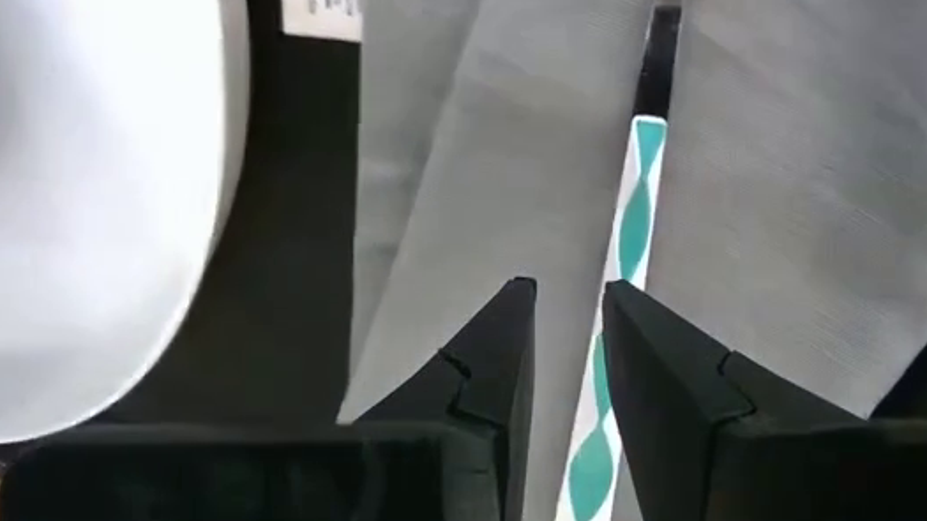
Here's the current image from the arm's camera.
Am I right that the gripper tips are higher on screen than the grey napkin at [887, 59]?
no
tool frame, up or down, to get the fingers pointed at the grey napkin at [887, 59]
up
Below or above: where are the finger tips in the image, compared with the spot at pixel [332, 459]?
above
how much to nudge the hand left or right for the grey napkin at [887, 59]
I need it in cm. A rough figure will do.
right: 6
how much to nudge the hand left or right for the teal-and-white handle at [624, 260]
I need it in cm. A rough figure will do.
right: 1
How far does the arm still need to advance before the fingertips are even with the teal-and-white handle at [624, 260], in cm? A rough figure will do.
2
